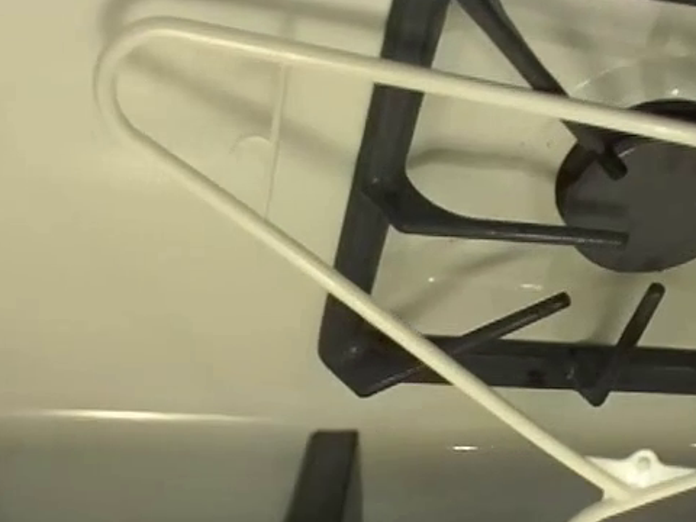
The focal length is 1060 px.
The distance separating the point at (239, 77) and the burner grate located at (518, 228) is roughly 11.7cm.
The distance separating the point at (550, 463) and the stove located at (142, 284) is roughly 23.3cm.
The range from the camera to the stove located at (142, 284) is 44.7cm.
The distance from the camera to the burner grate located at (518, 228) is 40.6cm.
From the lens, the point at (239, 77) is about 37.8cm away.
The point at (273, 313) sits 46.4cm from the camera.
